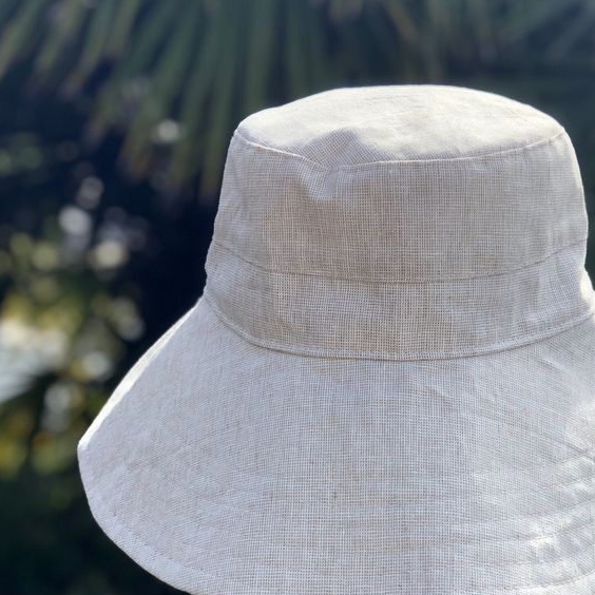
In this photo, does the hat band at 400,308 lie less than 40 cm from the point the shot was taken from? Nope
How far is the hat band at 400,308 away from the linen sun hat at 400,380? 3.6 cm
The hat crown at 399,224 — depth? 70.6 cm
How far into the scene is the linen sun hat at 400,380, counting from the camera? 71.3 cm
